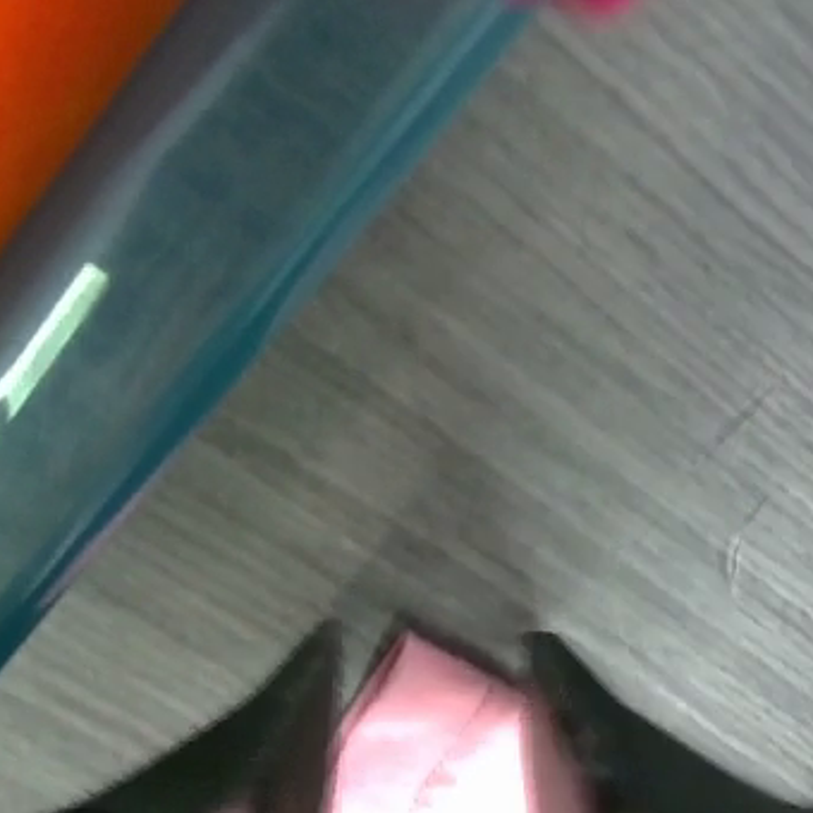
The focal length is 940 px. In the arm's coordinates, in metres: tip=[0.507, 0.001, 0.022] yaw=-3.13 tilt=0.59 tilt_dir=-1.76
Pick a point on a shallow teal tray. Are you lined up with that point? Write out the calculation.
Shallow teal tray: at (304, 77)
Going straight down, the gripper lands at: (433, 634)
Error right in the image ~ -0.016 m
Error up in the image ~ 0.070 m
Image right, in the arm's axes = (cos(yaw), sin(yaw)) = (cos(-3.13), sin(-3.13)) = (-1.000, -0.012)
Image up, in the arm's axes = (-sin(yaw), cos(yaw)) = (0.012, -1.000)
Move = error right * image right + error up * image up = -0.016 * (-1.000, -0.012) + 0.070 * (0.012, -1.000) = (0.017, -0.070) m
Target = tip + move = (0.507, 0.001) + (0.017, -0.070) = (0.524, -0.069) m
Length of the move = sqrt(0.017**2 + (-0.070)**2) = 0.072 m
Lined up (within 0.02 m)? 0.072 >= 0.02, so no
